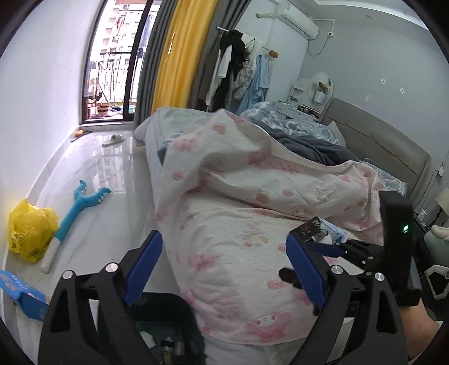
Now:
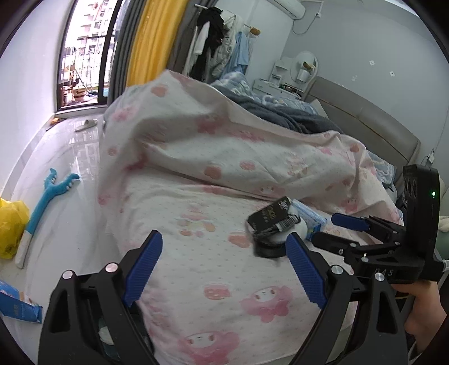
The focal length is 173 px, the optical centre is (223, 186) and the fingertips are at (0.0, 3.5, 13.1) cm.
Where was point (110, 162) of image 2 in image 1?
[175, 186]
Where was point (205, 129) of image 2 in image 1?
[253, 162]
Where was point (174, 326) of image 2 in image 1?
[245, 312]
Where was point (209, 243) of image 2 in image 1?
[265, 251]
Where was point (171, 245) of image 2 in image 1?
[238, 253]
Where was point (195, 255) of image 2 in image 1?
[257, 260]
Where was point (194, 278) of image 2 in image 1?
[258, 276]
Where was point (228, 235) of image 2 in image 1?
[277, 245]
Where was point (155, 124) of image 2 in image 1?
[218, 158]
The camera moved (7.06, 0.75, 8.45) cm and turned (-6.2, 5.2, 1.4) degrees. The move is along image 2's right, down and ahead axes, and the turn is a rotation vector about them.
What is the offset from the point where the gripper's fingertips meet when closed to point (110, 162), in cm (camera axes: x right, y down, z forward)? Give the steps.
Same point in image 1: (175, 186)
Lens distortion: too large to triangulate
Depth by eye ≈ 26.7 cm
Right of the camera ≈ -20.7 cm
Down from the camera ≈ -4.3 cm
From the fingertips = (right, down, depth) − fingertips = (-20.7, -4.3, 26.7) − (0.0, 3.5, 13.1) = (-20.7, -7.8, 13.6) cm
Between the fingers? no
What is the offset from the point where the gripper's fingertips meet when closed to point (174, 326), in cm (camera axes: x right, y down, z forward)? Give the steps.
Same point in image 1: (245, 312)
Lens distortion: too large to triangulate
Depth by eye ≈ 13.8 cm
Right of the camera ≈ -5.3 cm
Down from the camera ≈ 15.4 cm
From the fingertips = (right, down, depth) − fingertips = (-5.3, 15.4, 13.8) − (0.0, 3.5, 13.1) = (-5.3, 11.9, 0.7) cm
Between the fingers? no
